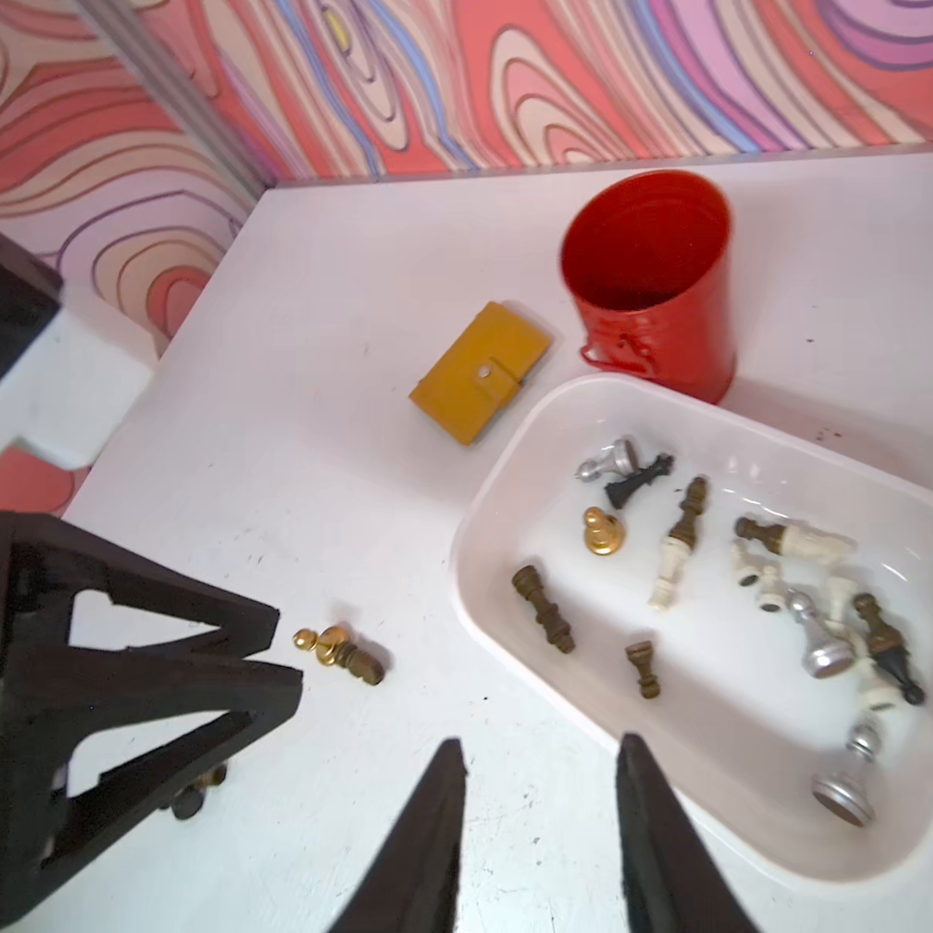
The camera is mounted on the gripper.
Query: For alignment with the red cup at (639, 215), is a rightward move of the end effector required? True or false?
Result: True
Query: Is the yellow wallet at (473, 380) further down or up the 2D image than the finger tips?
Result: Up
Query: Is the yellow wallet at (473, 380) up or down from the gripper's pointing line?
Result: down
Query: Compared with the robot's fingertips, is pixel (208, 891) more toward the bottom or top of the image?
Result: Bottom
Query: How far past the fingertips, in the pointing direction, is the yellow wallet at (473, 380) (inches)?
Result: 13.4
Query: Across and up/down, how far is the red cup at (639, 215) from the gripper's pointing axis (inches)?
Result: right: 2.2, up: 2.8
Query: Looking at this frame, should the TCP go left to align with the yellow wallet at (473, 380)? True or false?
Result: True
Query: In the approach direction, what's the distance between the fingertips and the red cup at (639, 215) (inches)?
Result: 11.5
